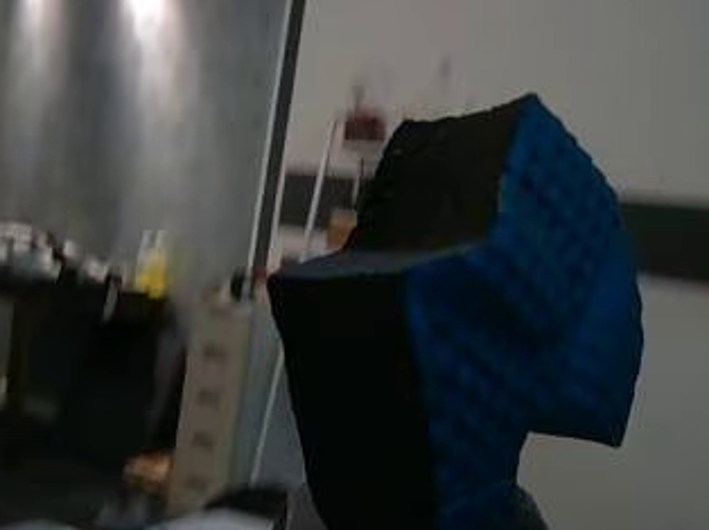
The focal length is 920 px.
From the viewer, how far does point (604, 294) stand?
0.08 meters

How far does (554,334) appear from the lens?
74 mm

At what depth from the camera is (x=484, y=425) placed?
0.07 m

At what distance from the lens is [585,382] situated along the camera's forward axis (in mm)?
77

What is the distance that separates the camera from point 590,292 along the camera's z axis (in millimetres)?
78

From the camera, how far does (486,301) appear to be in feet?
0.22

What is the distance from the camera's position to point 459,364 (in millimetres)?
67

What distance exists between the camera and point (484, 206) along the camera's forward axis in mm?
71

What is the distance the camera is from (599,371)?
0.08 metres
